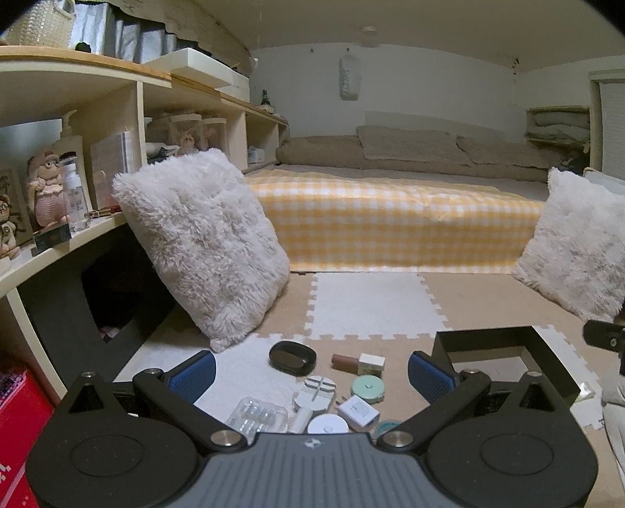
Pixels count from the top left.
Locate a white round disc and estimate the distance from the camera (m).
[327, 425], 0.345 m

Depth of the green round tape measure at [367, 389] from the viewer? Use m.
0.403 m.

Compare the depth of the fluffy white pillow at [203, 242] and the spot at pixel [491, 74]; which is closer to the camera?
The fluffy white pillow at [203, 242].

